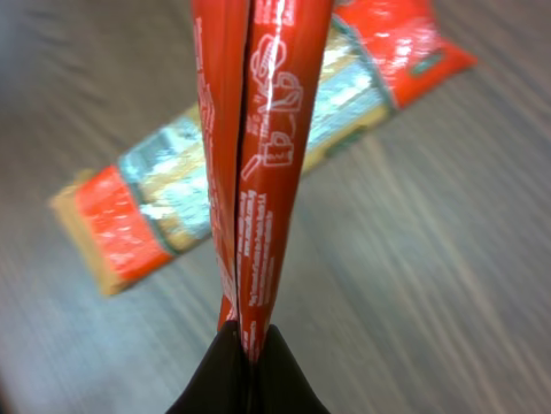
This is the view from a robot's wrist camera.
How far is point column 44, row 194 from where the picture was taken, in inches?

11.8 in

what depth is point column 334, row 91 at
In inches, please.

9.5 in

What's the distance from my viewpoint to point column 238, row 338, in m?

0.081 m

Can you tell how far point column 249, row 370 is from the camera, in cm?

7.8 cm

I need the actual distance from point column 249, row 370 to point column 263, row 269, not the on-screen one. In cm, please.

2.5 cm

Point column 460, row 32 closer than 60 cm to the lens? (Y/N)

Y

